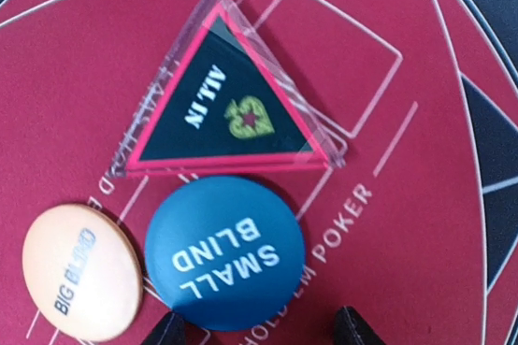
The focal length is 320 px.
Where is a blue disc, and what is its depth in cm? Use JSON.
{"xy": [225, 253], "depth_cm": 9.2}
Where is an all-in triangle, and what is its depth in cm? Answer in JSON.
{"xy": [222, 109], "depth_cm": 9.4}
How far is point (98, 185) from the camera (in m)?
0.097
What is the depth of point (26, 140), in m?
0.098
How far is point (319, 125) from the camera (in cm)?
9.6
